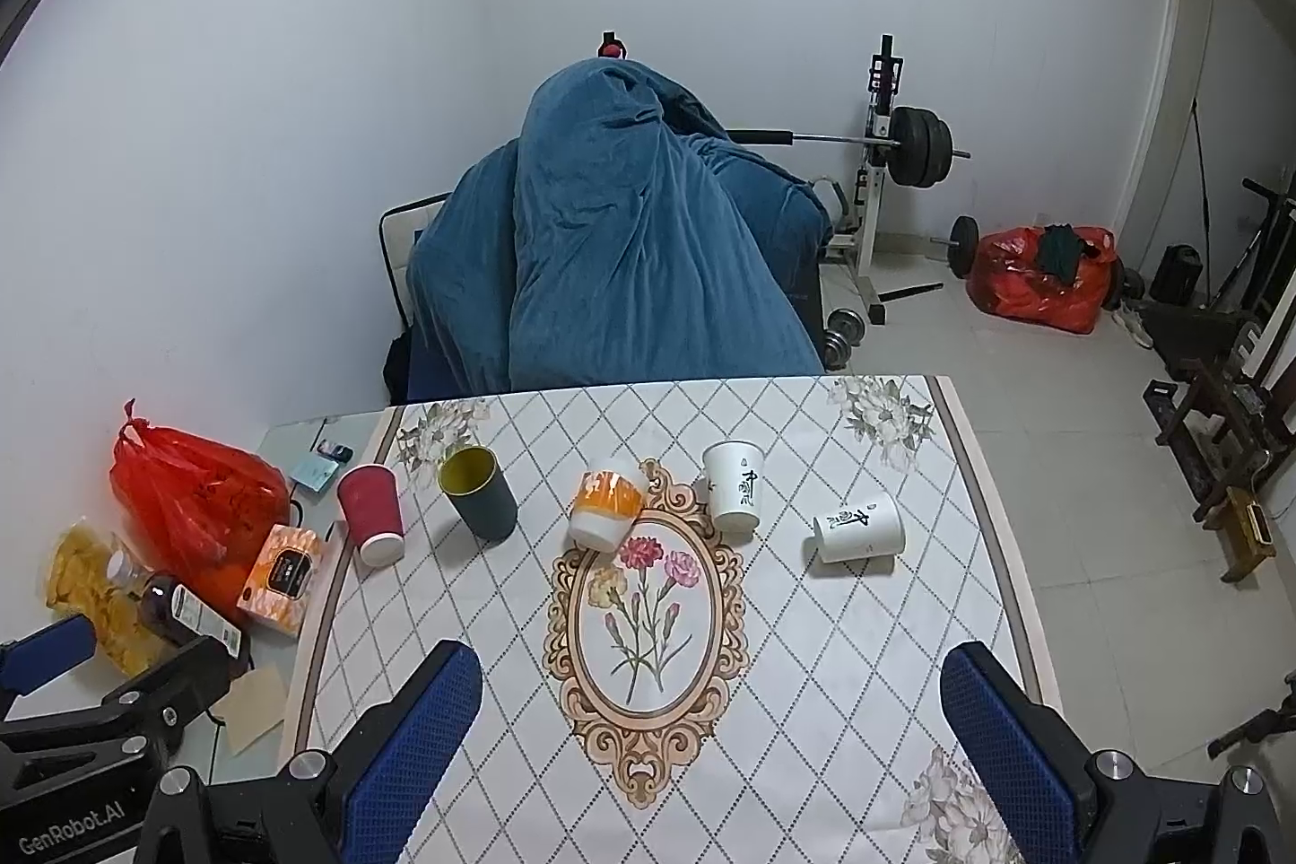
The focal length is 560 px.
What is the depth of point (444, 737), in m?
0.088
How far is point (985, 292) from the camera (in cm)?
207.0
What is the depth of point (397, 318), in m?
1.236
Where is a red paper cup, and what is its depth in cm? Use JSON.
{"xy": [368, 490], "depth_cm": 59.4}
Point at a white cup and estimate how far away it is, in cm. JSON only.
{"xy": [732, 466], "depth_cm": 60.8}
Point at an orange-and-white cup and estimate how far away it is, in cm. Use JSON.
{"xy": [613, 490], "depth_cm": 58.3}
